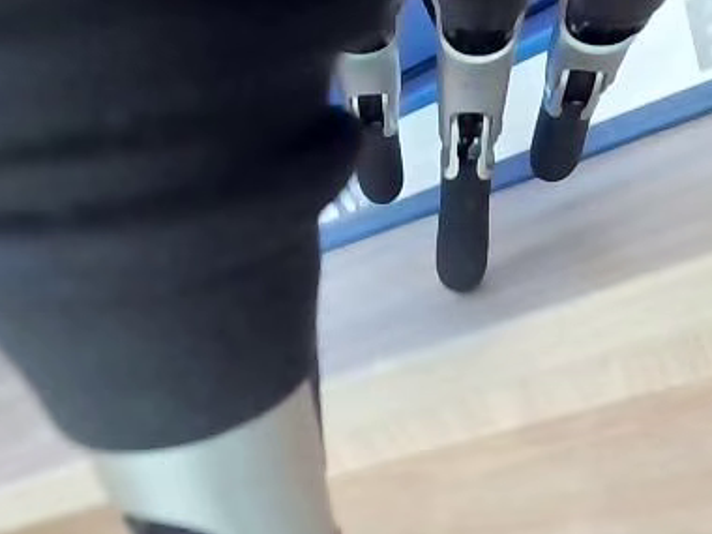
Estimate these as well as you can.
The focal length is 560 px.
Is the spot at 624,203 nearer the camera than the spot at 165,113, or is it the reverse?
spot at 165,113
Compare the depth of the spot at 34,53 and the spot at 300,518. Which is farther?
spot at 300,518
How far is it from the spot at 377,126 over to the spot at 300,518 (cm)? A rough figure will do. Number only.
12
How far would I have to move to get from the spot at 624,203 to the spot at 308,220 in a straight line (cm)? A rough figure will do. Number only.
15
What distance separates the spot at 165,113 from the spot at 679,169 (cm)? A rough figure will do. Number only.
17
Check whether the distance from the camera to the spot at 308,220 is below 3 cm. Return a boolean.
false
